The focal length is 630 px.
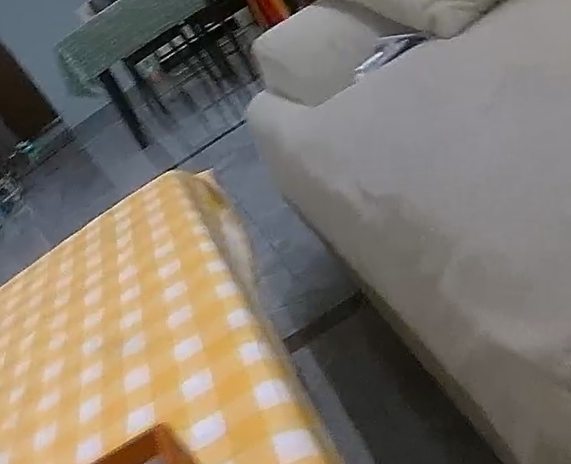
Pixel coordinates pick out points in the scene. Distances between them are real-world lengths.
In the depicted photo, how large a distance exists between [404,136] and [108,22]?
270.6cm

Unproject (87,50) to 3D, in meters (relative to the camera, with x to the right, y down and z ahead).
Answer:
(-0.960, -0.963, 3.077)

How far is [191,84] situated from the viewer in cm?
423.4

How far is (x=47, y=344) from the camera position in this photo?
74.0cm

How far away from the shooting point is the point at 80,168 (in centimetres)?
392.8

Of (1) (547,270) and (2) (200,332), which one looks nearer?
(1) (547,270)

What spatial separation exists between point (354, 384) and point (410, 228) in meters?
0.527

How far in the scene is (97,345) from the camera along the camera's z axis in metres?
0.670

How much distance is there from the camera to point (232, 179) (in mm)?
2239

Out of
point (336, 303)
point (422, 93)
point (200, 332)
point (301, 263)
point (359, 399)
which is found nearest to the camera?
point (200, 332)

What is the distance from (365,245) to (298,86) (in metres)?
0.421

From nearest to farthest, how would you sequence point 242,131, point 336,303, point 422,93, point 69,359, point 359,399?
point 69,359 → point 422,93 → point 359,399 → point 336,303 → point 242,131

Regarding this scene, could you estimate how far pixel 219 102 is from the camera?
3378 millimetres

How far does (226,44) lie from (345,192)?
10.987 ft

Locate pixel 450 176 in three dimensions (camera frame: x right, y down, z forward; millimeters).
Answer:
(166, -60, 623)

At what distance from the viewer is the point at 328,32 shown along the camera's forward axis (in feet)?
3.540

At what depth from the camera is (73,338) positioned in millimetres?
712

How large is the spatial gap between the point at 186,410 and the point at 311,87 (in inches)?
27.27

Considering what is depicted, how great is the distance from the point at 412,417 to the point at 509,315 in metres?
0.542

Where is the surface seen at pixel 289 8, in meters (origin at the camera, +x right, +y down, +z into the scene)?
(0.056, -1.021, 2.796)

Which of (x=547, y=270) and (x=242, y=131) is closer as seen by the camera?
(x=547, y=270)

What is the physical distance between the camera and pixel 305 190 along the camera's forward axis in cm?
100.2

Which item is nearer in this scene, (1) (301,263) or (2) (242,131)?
(1) (301,263)
